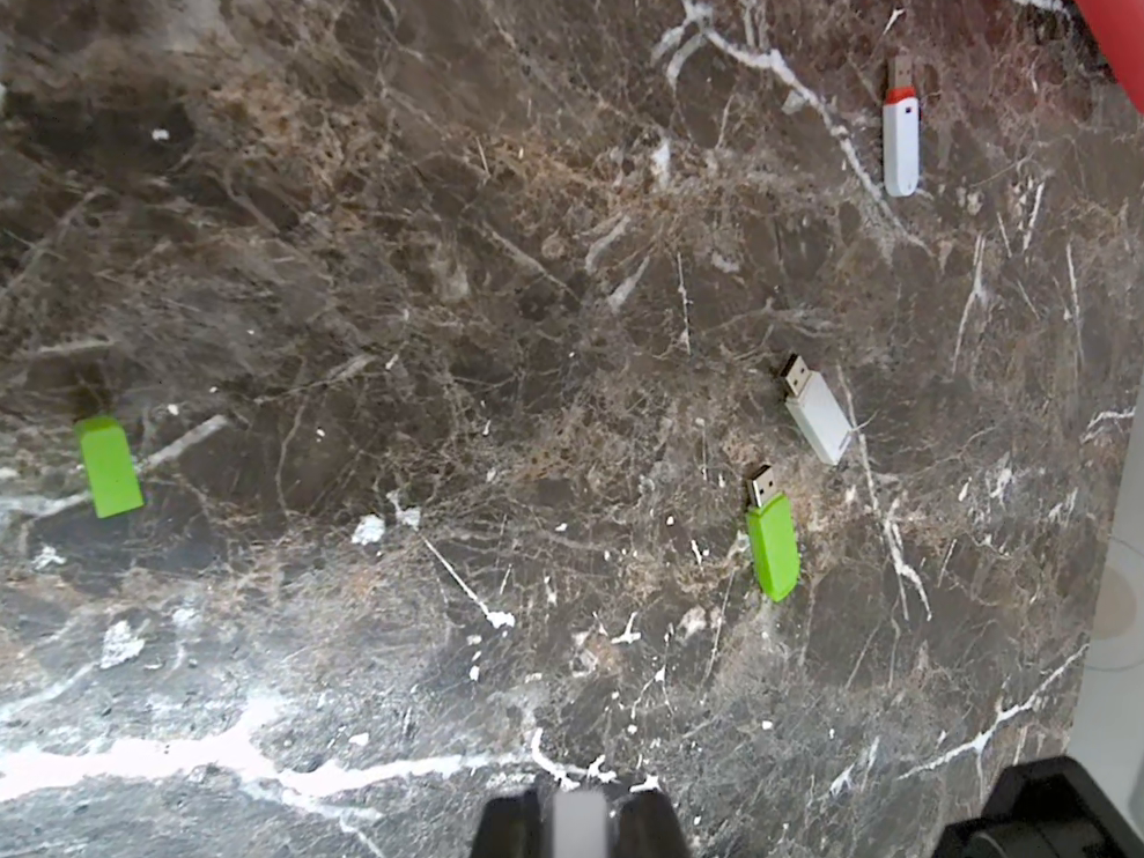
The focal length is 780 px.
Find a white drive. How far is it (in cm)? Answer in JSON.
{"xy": [816, 412], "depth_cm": 32.5}
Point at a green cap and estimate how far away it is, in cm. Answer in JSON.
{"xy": [110, 467], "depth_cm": 15.9}
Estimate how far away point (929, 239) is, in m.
0.378
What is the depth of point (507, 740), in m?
0.256
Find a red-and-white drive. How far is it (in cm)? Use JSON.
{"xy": [899, 128], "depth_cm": 33.7}
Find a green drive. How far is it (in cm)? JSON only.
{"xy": [772, 539], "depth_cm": 31.7}
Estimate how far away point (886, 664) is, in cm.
40.5
